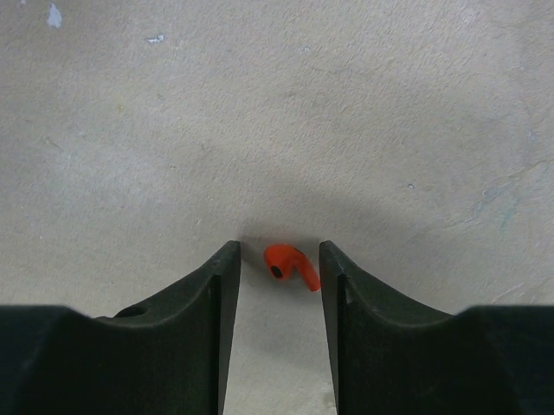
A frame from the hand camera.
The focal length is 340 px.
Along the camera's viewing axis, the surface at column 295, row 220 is 0.15 meters out.
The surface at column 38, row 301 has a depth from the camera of 0.16 meters.
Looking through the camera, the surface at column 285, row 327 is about 0.17 meters away.
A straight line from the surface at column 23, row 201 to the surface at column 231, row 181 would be 0.09 meters long.
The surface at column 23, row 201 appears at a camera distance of 0.15 meters.
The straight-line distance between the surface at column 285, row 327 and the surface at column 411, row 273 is 0.07 meters.
